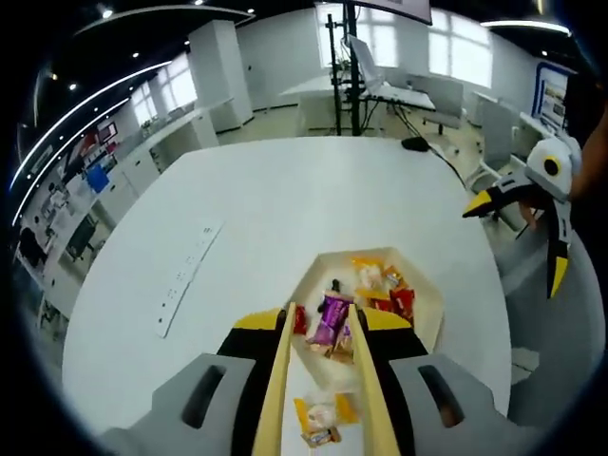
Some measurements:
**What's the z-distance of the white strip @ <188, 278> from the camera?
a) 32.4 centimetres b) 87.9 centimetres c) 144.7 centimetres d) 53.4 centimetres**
a)

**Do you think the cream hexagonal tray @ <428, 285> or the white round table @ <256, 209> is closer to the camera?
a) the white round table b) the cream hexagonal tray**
b)

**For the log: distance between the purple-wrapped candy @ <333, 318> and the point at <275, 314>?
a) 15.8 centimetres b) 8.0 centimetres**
a)

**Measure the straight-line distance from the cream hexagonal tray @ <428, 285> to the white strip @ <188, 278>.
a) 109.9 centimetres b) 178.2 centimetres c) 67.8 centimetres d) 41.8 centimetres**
d)

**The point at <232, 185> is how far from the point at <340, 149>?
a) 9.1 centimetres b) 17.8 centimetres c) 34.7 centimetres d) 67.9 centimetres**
c)

